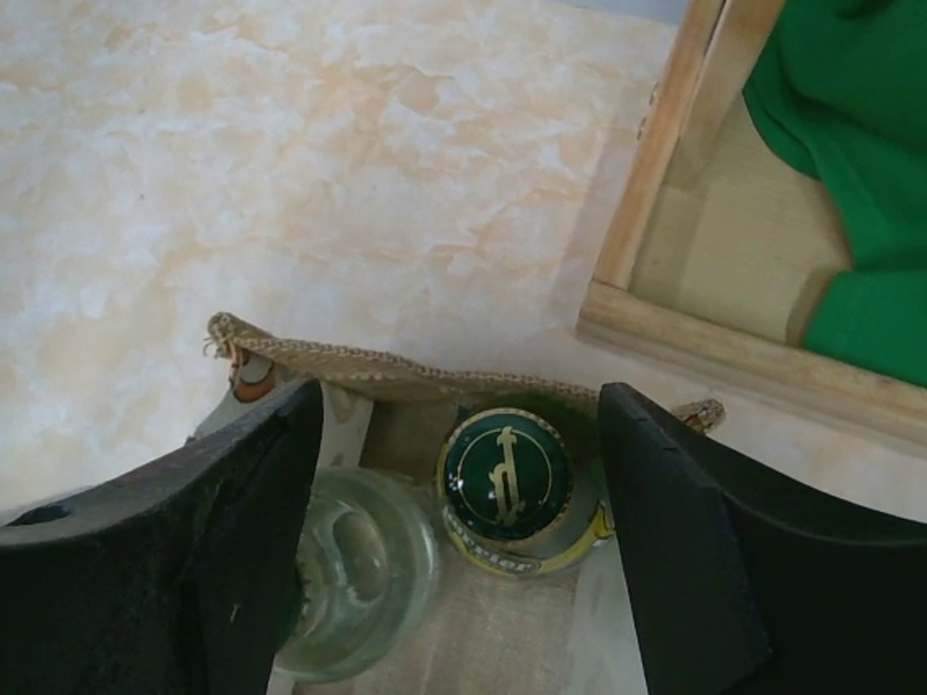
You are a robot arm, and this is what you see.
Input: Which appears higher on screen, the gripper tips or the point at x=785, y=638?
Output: The gripper tips
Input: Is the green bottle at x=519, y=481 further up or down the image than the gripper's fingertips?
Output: Down
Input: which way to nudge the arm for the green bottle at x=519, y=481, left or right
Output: Right
